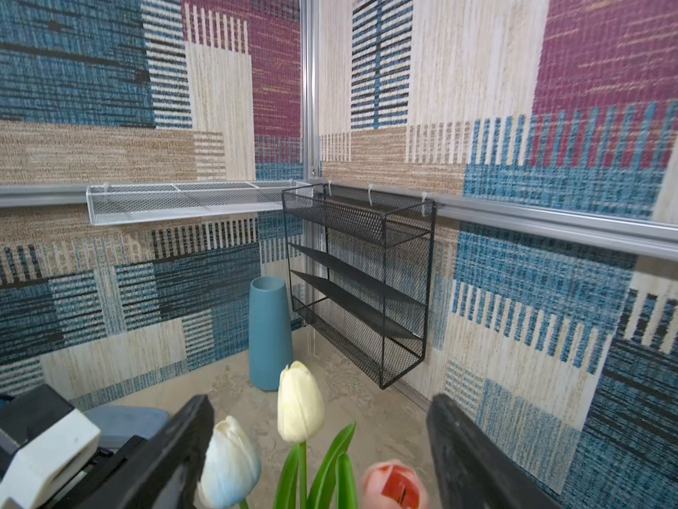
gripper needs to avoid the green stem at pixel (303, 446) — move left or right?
right

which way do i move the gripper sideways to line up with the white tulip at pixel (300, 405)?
left

